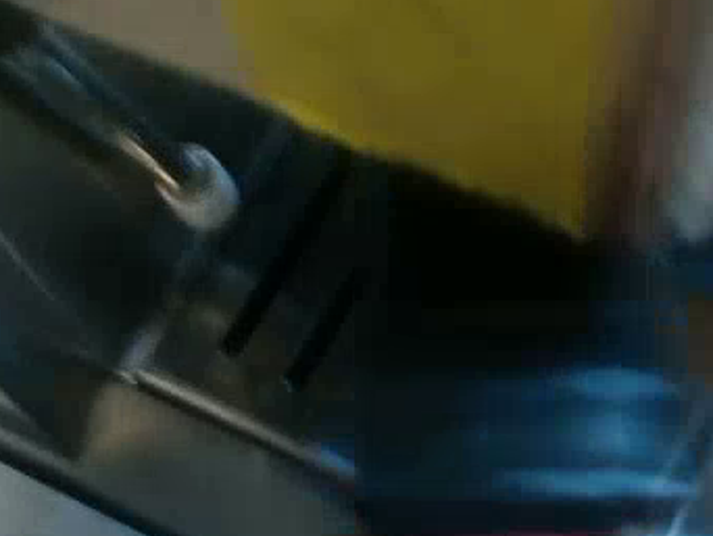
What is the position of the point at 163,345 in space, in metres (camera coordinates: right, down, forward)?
(-0.041, 0.016, 0.266)

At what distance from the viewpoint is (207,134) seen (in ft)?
0.840

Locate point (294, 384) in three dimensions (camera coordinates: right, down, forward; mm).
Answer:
(-13, 24, 260)

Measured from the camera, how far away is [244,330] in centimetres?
26.6

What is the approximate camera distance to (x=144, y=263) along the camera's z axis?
0.259 meters

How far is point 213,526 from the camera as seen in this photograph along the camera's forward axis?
255 millimetres

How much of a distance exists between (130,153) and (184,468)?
0.067 meters

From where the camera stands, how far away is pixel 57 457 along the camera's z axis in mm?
267

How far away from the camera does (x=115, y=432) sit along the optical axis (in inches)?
10.38

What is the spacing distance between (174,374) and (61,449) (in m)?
0.029

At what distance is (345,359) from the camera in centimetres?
26.1

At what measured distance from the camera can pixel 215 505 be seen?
255 millimetres

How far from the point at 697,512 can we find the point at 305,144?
115 millimetres

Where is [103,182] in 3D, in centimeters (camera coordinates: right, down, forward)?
(-4.7, -1.6, 23.4)

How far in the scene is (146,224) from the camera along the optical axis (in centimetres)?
25.2

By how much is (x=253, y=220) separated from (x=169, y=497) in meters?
0.063
